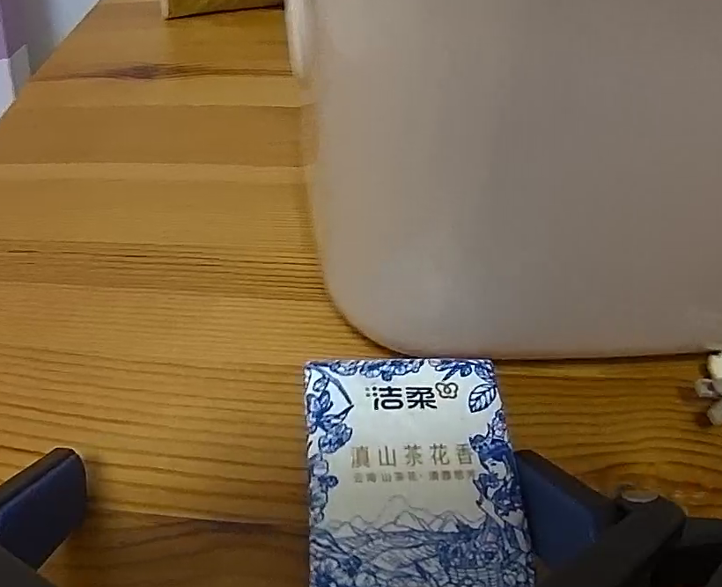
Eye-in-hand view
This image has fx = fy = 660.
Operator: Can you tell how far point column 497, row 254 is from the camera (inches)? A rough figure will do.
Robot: Around 6 in.
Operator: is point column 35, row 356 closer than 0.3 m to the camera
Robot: yes
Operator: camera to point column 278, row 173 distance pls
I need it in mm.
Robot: Around 246 mm.
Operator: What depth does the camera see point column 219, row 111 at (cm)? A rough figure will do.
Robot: About 28 cm from the camera.
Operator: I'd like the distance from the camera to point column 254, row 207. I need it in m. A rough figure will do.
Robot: Somewhere near 0.23 m.
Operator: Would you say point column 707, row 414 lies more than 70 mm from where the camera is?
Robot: yes
